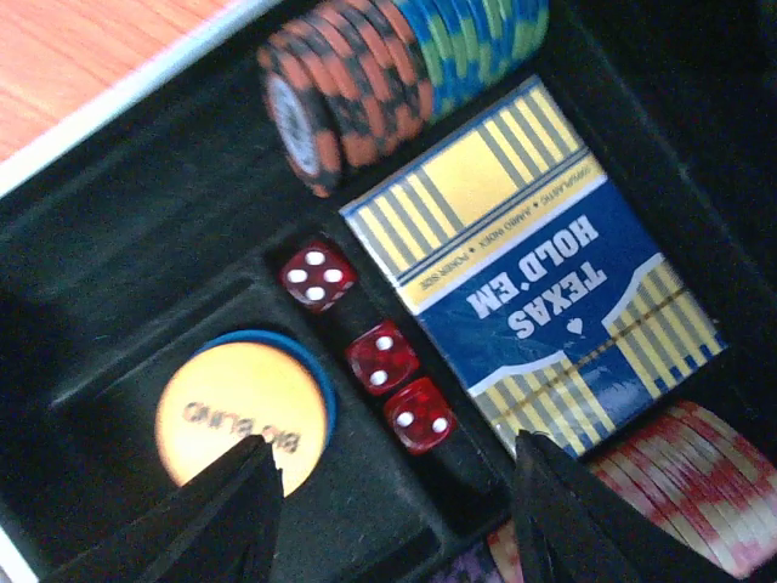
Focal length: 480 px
- From the wrist cam's point of view, where is the blue-yellow card deck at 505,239 relative to the gripper's aim, horizontally and vertically?
(A) left 2.9 cm, up 2.9 cm
(B) left 2.9 cm, down 2.9 cm
(C) right 2.9 cm, up 2.9 cm
(D) right 2.9 cm, down 2.9 cm
- C
- What's the spacing between the jaw tips and the red die at 419,415?
(A) 1.9 cm
(B) 3.8 cm
- B
- How much more forward travel do the fingers need to be level with the blue-yellow card deck?
(A) 1.7 cm
(B) 8.2 cm
(C) 4.9 cm
(D) 2.9 cm
- C
